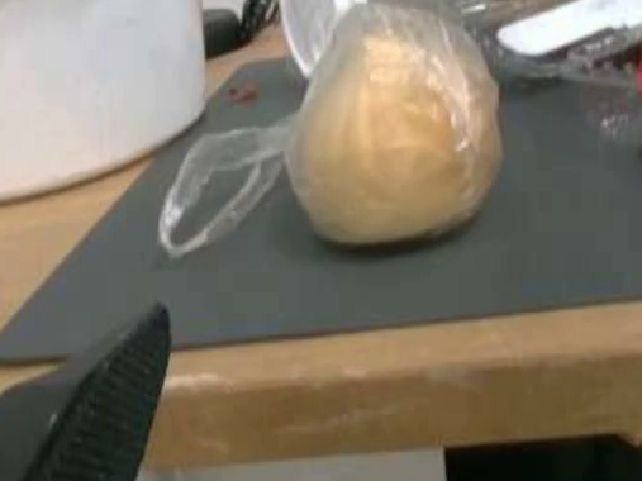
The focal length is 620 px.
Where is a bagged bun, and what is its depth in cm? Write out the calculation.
Location: (393, 155)
Endpoints: (295, 124), (497, 124)
Apparent size = 497 - 295 = 202 px
Actual size ≈ 7.5 cm
Distance from the camera = focal length × actual size / apparent size = 620 × 7.5 / 202 = 23.0 cm
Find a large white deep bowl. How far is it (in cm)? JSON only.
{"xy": [22, 79], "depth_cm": 31.8}
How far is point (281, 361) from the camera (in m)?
0.189
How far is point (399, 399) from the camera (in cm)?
17.9
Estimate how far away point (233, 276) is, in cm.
23.4
